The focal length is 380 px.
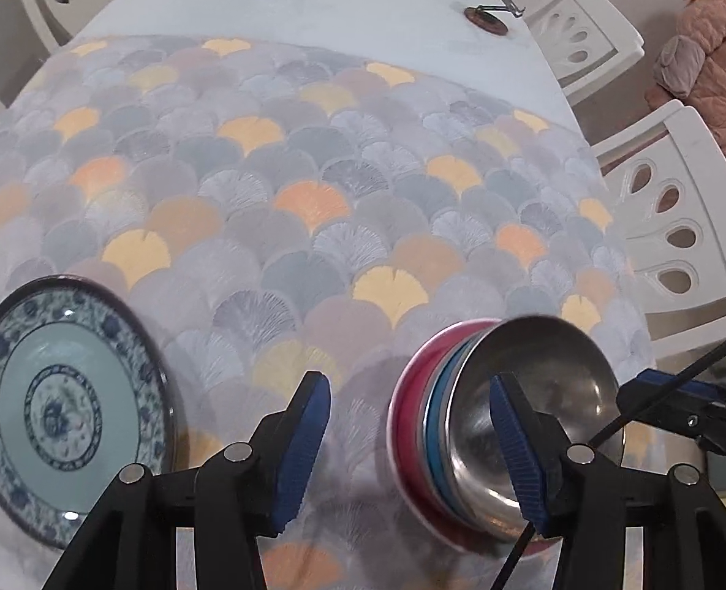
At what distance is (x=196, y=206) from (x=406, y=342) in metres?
0.19

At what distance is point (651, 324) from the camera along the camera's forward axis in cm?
40.3

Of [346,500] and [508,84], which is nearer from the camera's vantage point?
[346,500]

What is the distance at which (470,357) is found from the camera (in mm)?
163

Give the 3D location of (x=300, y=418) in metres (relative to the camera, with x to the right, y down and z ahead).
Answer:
(-0.017, 0.033, 0.098)

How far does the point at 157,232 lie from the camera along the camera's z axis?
250 mm

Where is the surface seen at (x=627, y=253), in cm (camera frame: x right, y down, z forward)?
(31.6, -4.8, 37.1)

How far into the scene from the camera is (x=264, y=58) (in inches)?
13.47

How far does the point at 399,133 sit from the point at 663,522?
362 mm

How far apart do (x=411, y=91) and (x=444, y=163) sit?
107mm

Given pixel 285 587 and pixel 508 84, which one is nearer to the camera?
pixel 285 587

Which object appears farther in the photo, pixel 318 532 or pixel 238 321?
pixel 238 321

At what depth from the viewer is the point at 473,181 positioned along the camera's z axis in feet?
1.13

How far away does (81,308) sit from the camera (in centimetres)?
19.7

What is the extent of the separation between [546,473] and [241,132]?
1.080 ft

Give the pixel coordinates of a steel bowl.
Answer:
(540, 401)

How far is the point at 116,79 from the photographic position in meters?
0.29

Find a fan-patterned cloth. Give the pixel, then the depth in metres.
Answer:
(287, 194), 0.289 metres

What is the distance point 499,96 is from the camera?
1.441ft

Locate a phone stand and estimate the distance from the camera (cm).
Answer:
(484,7), 52.7 cm
